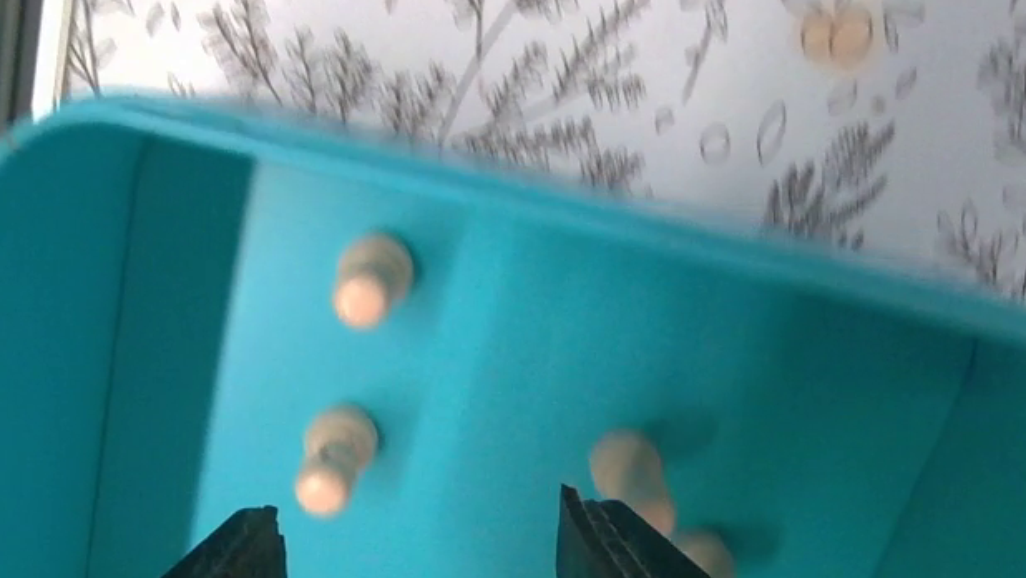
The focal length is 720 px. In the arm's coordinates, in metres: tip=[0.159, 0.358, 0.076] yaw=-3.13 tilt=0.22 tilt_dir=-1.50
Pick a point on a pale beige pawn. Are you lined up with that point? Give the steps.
Pale beige pawn: pixel (626, 460)
Spot straight below the gripper: (443, 376)
Offset right in the picture ≈ 0.040 m
Offset up in the picture ≈ -0.017 m
Picture right, in the arm's axes = (cos(yaw), sin(yaw)) = (cos(-3.13), sin(-3.13)) = (-1.000, -0.012)
Picture up, in the arm's axes = (-sin(yaw), cos(yaw)) = (0.012, -1.000)
Move = offset right × picture right + offset up × picture up = 0.040 × (-1.000, -0.012) + (-0.017) × (0.012, -1.000) = (-0.040, 0.017) m
New position = tip + move = (0.159, 0.358) + (-0.040, 0.017) = (0.119, 0.375) m
Distance to move = √((-0.040)² + 0.017²) = 0.043 m
Lined up (within 0.02 m)? 0.043 ≥ 0.02, so no
